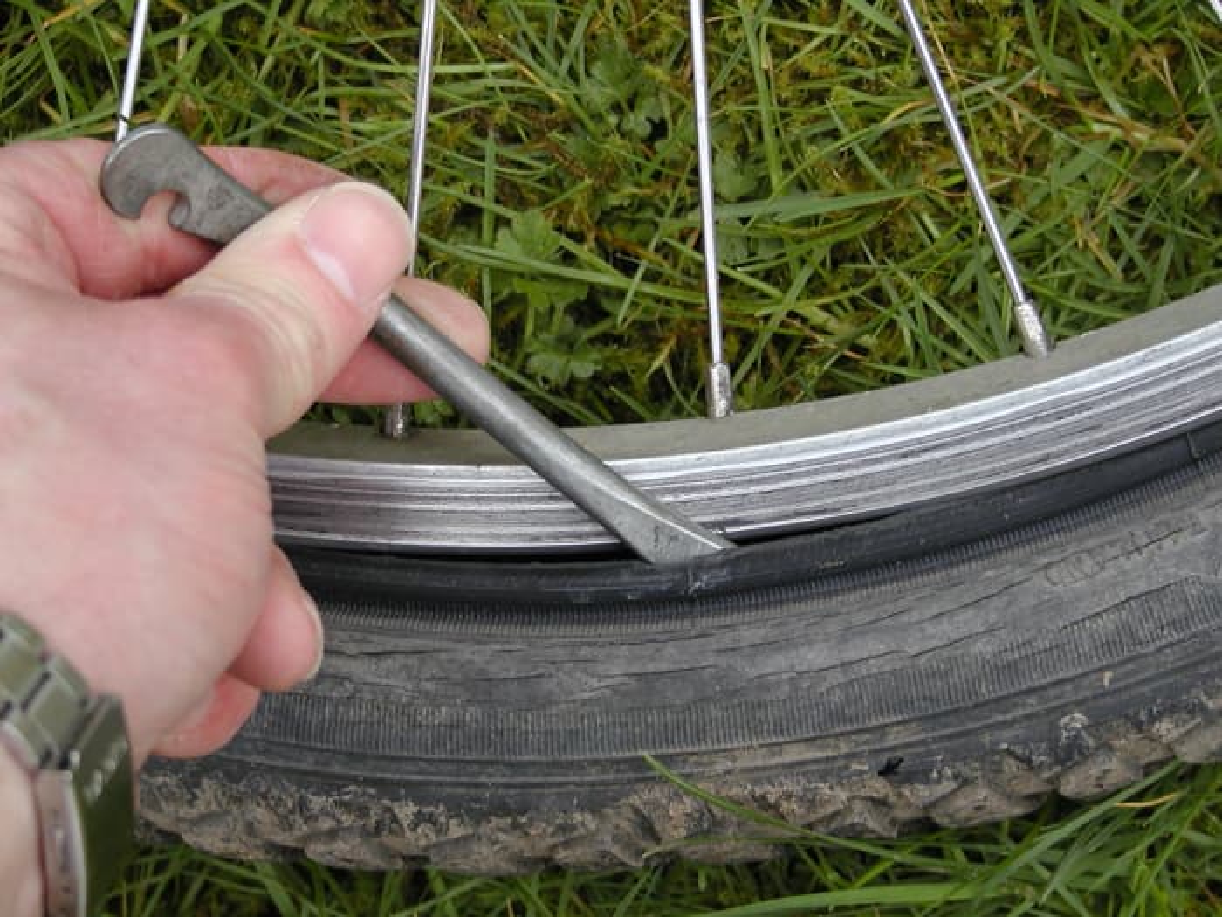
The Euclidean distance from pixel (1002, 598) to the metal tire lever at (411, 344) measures 10 centimetres.
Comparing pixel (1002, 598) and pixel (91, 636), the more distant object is pixel (1002, 598).
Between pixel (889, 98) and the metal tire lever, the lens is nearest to the metal tire lever.
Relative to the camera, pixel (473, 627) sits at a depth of 37 centimetres.
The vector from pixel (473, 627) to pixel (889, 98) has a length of 15 centimetres.
